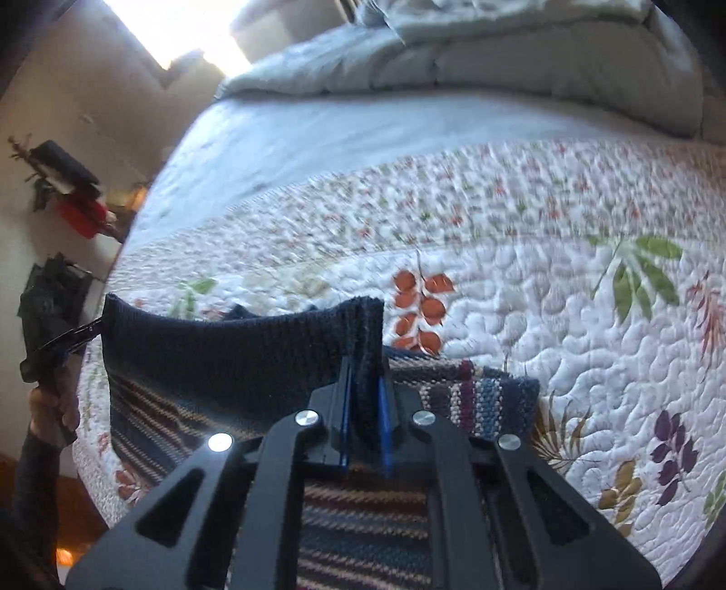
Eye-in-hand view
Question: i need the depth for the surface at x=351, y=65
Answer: around 45.3 cm

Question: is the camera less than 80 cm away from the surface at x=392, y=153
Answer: yes

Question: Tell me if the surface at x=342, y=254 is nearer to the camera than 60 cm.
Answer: yes

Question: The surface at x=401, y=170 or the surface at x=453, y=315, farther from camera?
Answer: the surface at x=401, y=170

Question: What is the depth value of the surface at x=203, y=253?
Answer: around 45.9 cm

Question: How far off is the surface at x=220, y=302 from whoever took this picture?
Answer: around 36.4 cm

